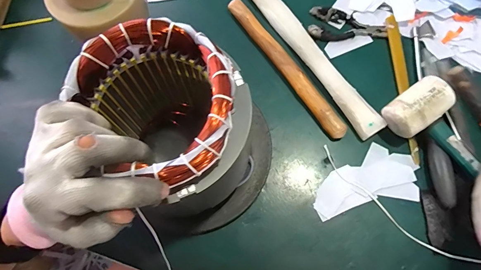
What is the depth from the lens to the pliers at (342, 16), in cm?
44.3
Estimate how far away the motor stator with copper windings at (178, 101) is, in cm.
30.0
